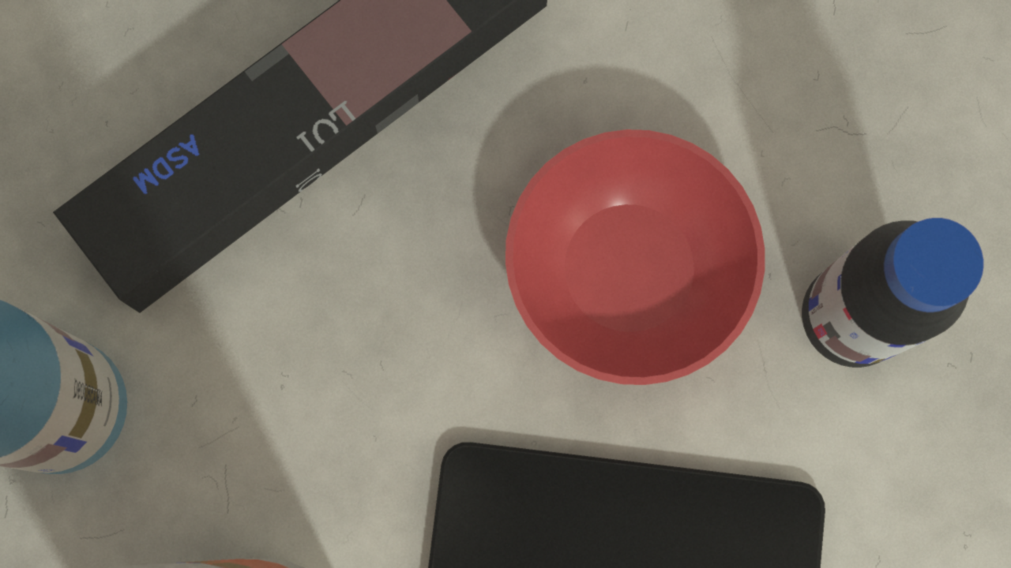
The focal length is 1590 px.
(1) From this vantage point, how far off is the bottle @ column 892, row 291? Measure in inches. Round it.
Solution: around 21 inches
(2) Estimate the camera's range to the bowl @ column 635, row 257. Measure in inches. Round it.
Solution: around 25 inches
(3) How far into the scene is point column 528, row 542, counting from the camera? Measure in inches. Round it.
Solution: around 25 inches
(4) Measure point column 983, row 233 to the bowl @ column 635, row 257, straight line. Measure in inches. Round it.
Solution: around 6 inches
